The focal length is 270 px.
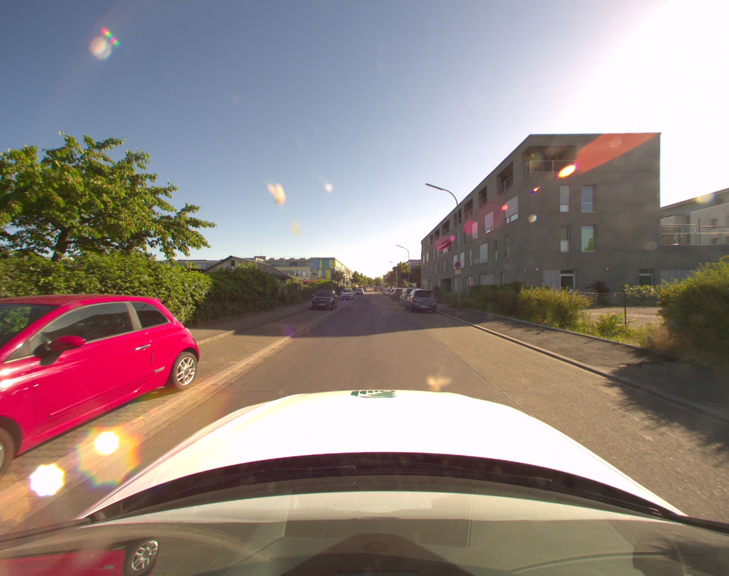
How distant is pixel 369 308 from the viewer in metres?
21.1

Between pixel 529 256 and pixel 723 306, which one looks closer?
pixel 723 306

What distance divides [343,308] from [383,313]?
21.2 feet

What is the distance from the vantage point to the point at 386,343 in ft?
24.6

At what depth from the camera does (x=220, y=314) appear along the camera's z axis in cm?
1175

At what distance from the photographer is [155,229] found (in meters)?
7.85

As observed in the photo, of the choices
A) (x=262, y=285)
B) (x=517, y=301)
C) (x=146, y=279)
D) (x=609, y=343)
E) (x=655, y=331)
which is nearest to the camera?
(x=655, y=331)

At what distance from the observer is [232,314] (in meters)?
12.7

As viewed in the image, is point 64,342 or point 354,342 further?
point 354,342

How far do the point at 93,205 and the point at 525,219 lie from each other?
29.0 m

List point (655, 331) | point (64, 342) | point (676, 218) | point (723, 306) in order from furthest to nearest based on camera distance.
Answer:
point (676, 218) > point (655, 331) > point (723, 306) > point (64, 342)

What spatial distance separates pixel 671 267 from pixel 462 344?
30018 mm

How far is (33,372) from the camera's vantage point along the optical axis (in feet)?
7.71

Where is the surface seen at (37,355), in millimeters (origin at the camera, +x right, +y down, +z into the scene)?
(-2913, 602, 2390)

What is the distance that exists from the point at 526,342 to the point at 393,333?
3.91 m

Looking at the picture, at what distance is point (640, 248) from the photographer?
24.5m

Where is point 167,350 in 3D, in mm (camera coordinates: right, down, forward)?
(-2890, 901, 3900)

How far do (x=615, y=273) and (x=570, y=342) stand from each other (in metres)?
23.9

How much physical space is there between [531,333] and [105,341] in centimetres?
1026

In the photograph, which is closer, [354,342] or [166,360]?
[166,360]

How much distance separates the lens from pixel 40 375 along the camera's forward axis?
239 cm

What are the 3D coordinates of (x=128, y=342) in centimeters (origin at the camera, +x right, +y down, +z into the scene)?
(-292, 66, 329)

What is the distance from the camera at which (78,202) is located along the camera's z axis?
6662 millimetres
